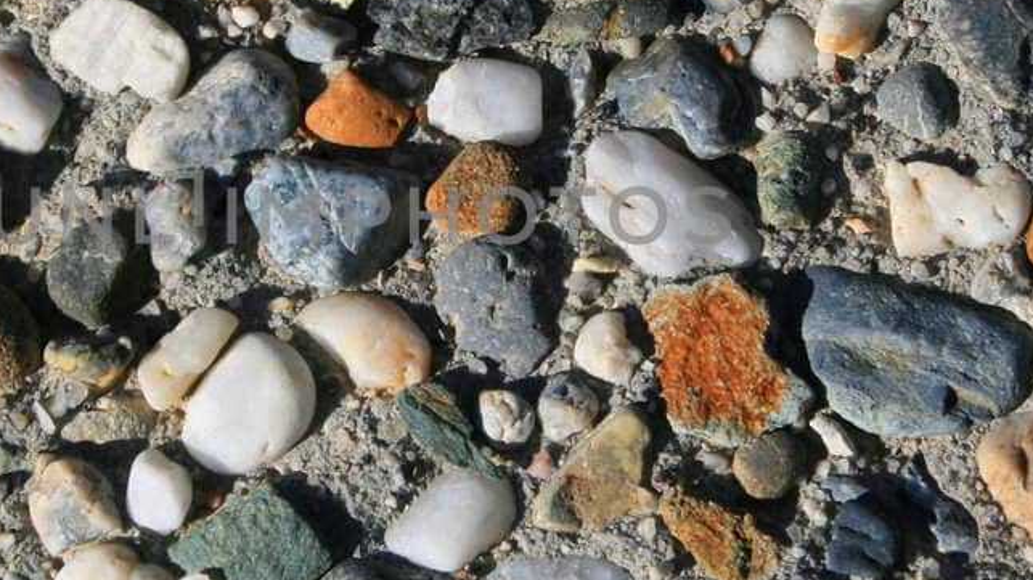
Q: From the camera, how far is the rust-colored stone at (717, 360)?
A: About 34.3cm
Q: Can I get the width of the rust-colored stone at (717, 360)?
A: About 1.5cm
